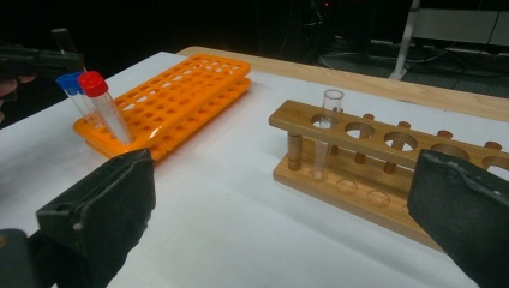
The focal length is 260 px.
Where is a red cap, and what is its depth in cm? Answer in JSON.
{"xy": [90, 81], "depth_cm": 24.4}
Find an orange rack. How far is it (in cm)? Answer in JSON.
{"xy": [175, 102], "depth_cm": 34.7}
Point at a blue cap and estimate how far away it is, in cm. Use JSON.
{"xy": [67, 81], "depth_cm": 27.7}
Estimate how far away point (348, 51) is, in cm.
198.7
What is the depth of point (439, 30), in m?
1.362
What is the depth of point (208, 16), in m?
1.513
